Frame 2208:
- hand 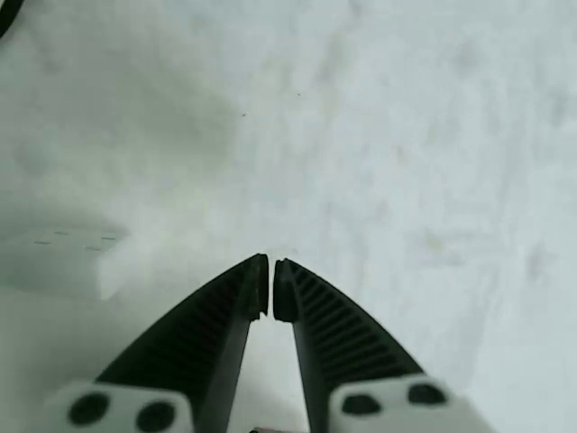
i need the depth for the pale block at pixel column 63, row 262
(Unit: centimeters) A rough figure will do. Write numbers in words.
sixteen centimetres
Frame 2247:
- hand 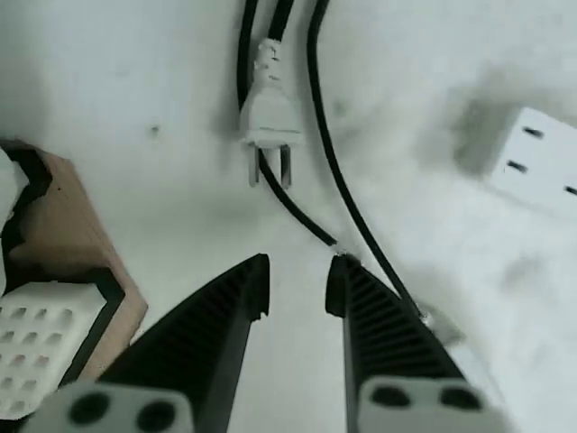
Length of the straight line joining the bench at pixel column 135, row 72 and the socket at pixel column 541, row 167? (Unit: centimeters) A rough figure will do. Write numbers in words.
sixteen centimetres
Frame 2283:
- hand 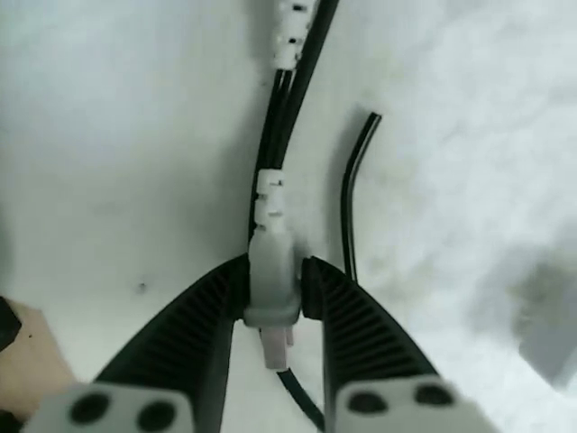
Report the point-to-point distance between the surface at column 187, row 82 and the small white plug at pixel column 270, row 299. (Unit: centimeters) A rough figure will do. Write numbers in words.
seven centimetres
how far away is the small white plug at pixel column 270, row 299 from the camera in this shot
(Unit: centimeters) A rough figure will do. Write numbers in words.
twelve centimetres
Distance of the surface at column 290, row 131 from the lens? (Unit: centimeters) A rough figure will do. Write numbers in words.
eleven centimetres
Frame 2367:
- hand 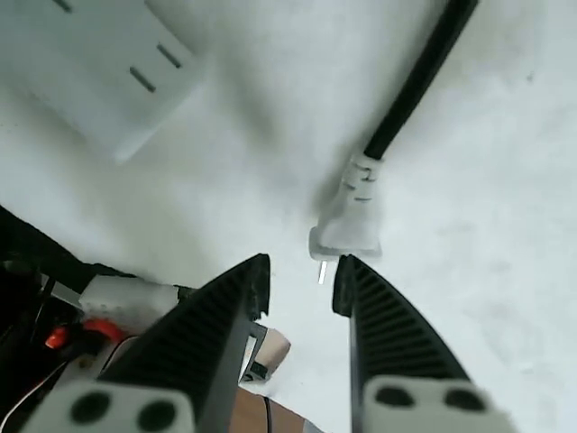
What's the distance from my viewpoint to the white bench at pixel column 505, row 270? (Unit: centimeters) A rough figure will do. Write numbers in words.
fourteen centimetres
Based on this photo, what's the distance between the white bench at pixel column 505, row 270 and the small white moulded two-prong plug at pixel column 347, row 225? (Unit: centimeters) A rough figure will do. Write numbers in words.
six centimetres
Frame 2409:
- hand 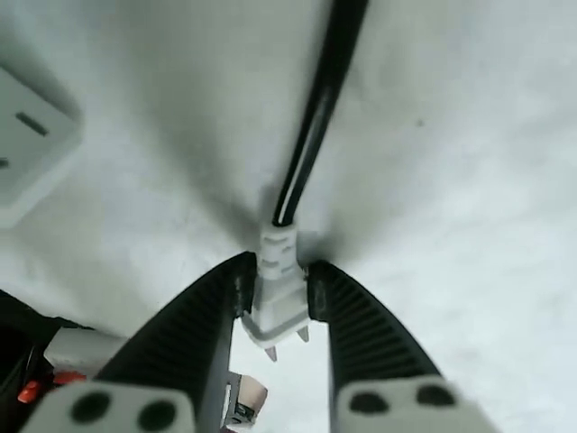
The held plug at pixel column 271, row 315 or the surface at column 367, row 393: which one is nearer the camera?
the surface at column 367, row 393
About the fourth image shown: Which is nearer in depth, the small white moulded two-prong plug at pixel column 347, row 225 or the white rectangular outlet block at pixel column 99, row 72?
the white rectangular outlet block
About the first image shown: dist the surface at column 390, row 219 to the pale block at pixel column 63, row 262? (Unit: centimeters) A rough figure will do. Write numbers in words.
fourteen centimetres
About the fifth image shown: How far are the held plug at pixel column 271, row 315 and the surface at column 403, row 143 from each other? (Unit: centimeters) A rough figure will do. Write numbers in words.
seven centimetres
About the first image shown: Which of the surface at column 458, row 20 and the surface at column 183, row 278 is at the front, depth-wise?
the surface at column 458, row 20
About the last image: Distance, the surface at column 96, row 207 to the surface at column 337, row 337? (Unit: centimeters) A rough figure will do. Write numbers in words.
nine centimetres
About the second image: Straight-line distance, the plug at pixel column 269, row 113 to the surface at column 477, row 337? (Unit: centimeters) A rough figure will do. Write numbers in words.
twelve centimetres
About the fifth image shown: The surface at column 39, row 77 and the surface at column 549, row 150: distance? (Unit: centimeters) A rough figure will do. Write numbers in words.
eleven centimetres
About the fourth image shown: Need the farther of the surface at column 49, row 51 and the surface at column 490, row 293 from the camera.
the surface at column 490, row 293
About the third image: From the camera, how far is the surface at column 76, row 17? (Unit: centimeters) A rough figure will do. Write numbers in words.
eleven centimetres
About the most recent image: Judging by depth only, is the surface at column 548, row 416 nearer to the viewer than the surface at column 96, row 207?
no
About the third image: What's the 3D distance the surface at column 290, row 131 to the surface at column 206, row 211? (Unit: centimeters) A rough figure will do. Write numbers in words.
three centimetres
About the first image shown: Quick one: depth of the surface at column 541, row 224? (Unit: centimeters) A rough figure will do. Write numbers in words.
eighteen centimetres
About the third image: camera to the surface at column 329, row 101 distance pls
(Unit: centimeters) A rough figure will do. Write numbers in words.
eleven centimetres
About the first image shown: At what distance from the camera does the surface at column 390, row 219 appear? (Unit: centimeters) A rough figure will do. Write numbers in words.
eighteen centimetres
